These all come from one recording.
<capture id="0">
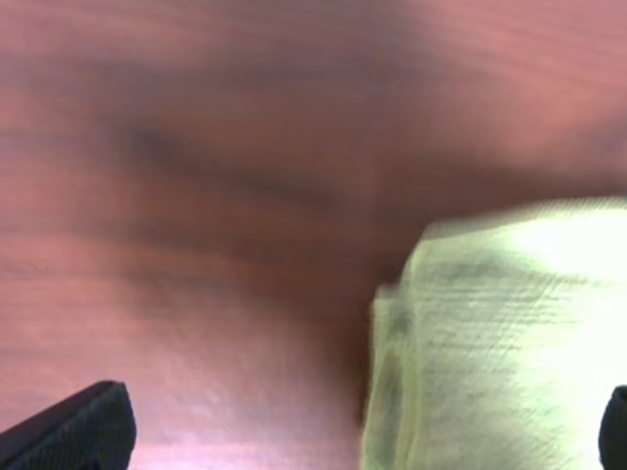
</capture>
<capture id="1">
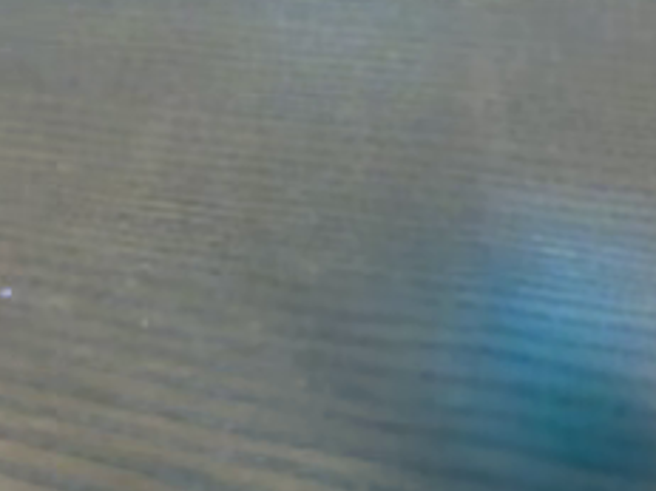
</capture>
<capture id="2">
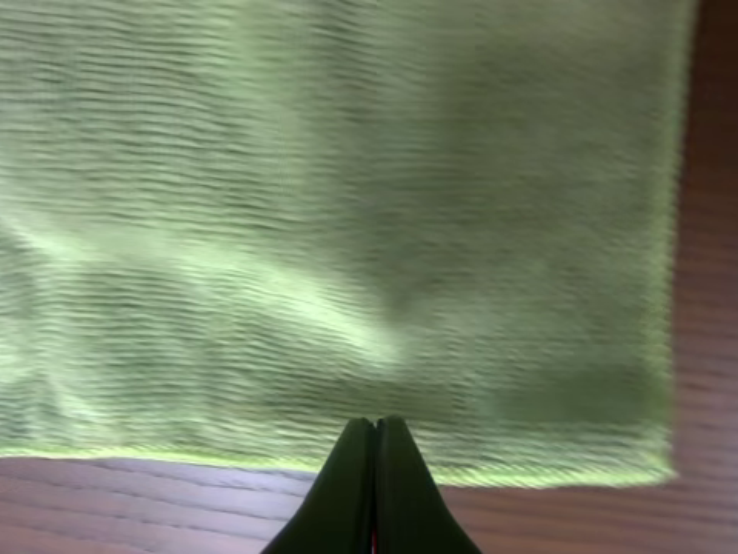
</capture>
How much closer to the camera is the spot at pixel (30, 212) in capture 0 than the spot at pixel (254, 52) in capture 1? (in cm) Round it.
8 cm
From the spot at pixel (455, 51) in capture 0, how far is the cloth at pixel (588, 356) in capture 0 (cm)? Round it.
around 13 cm
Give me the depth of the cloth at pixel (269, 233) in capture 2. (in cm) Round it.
around 12 cm
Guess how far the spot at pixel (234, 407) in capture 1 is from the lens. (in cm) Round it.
around 20 cm
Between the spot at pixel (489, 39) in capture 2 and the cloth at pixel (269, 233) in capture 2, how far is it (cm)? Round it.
around 6 cm
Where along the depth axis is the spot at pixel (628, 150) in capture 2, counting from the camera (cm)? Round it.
around 11 cm
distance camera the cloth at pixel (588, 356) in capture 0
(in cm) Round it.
around 17 cm
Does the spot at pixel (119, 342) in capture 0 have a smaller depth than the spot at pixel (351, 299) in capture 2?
no
